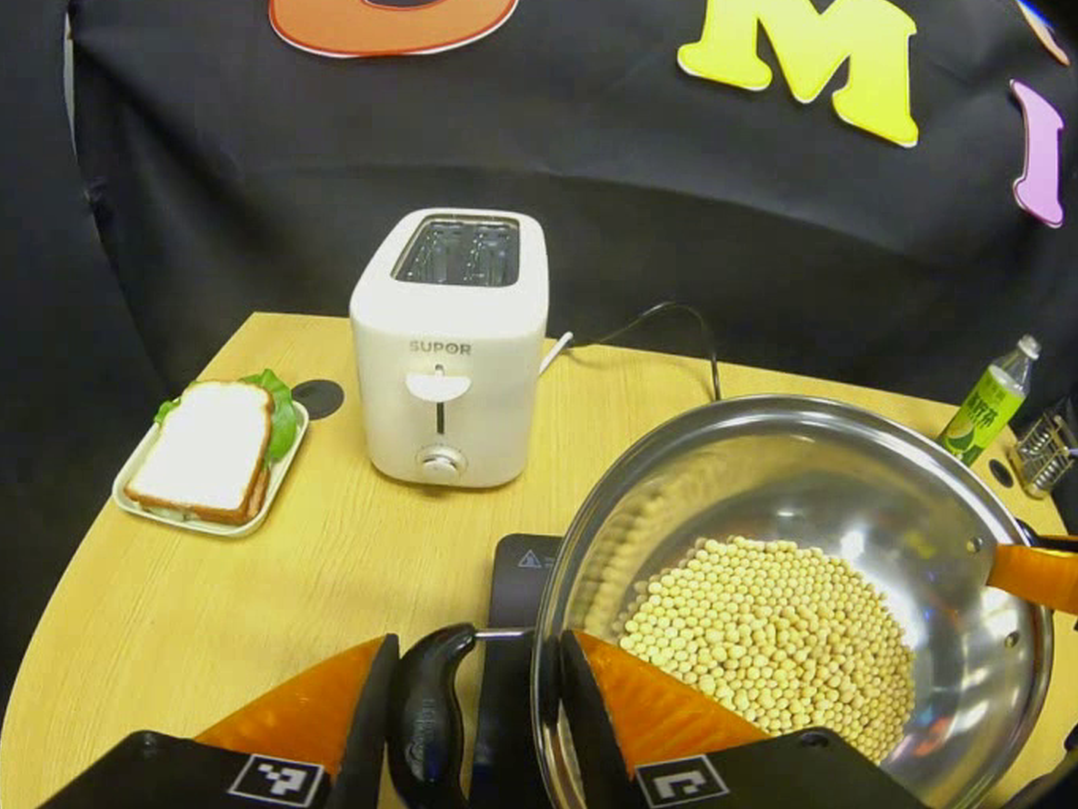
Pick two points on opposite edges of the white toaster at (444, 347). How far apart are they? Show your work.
Real size ≈ 11.0 cm
Opposite edges: (353, 343), (544, 353)
Size in the image = √((544 - 353)² + (353 - 343)²) = 191 px
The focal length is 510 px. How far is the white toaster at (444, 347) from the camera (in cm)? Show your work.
Distance = focal length · real size / size in the image = 510 · 11.0 / 191 = 29.4 cm
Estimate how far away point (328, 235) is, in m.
0.529
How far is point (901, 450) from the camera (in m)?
0.203
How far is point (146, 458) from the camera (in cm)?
31.4
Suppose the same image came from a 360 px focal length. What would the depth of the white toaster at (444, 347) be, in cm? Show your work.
Distance = focal length · real size / size in the image = 360 · 11.0 / 191 = 20.7 cm
